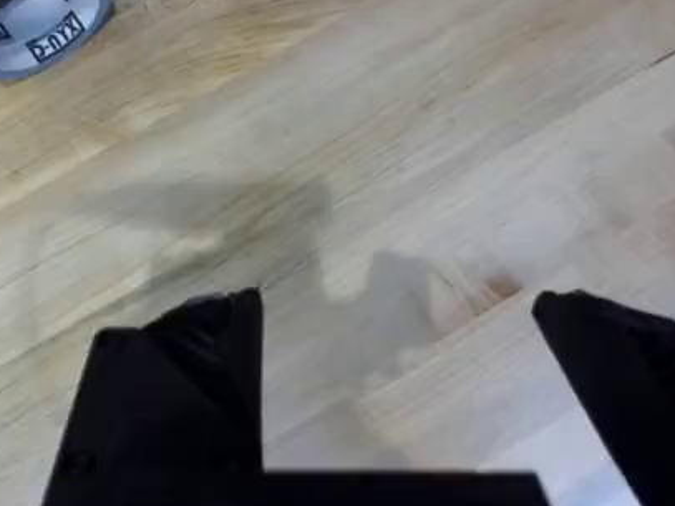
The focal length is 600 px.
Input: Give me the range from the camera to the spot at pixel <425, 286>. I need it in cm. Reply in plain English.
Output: Roughly 43.2 cm from the viewpoint.
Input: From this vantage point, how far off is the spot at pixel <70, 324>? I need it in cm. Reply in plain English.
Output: Maybe 38.8 cm.
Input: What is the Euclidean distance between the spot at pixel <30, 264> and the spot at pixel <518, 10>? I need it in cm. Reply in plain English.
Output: roughly 38.1 cm
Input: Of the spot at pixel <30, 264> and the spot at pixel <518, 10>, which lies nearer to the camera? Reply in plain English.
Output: The spot at pixel <30, 264> is the nearer one.
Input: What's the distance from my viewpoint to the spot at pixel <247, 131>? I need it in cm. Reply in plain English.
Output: Somewhere near 41.2 cm.
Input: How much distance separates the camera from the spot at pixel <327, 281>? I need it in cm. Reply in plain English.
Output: Looks like 42.0 cm.
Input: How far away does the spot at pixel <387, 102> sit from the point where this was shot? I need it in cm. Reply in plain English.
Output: That's 42.9 cm.
